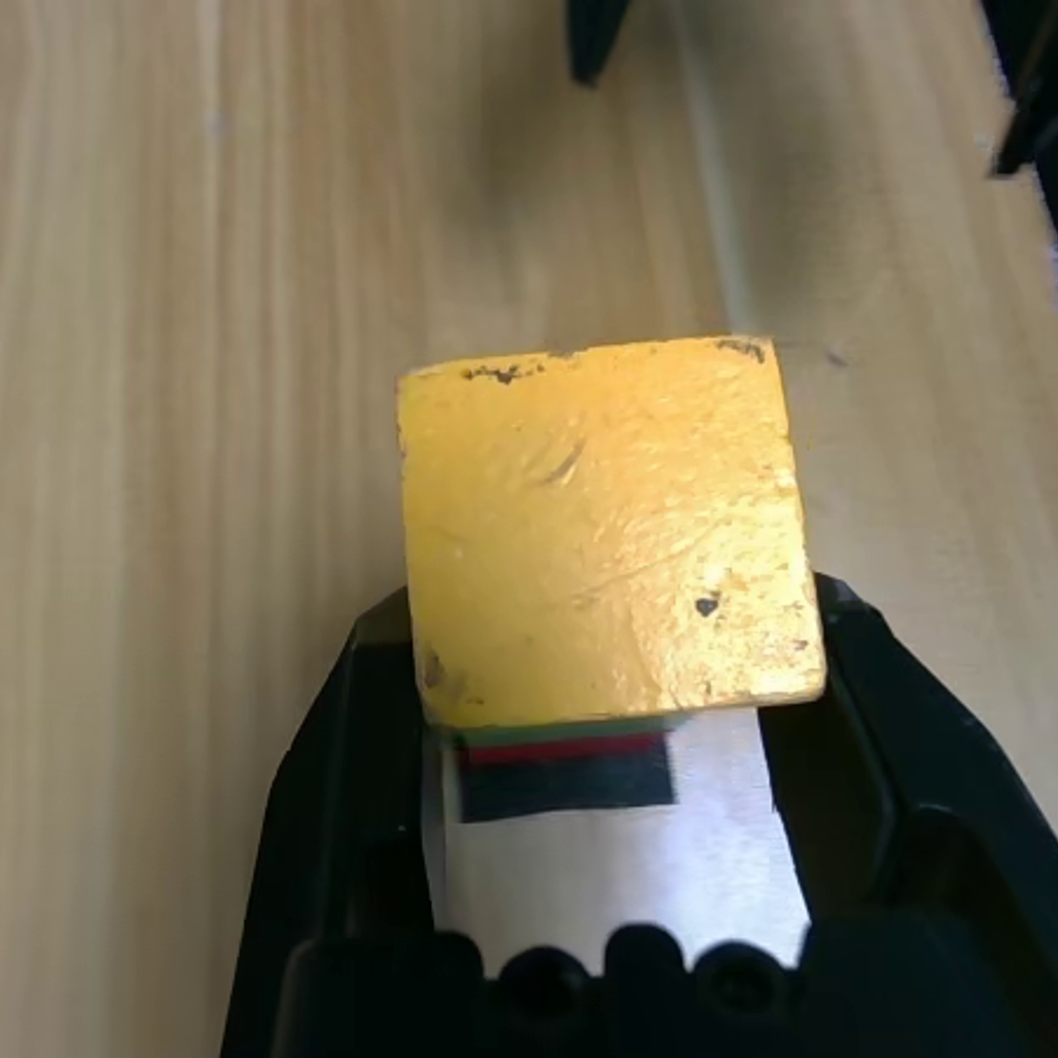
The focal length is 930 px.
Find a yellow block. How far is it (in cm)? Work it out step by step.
Location: (606, 561)
Opposite edges: (407, 552), (802, 513)
Span in pixels = √((802 - 407)² + (552 - 513)²) = 397 px
True span ≈ 4.2 cm
Distance = focal length · true span / span in pixels = 930 · 4.2 / 397 = 9.8 cm
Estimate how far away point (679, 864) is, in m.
0.207
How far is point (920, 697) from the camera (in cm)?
9.1
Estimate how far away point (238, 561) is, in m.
0.233
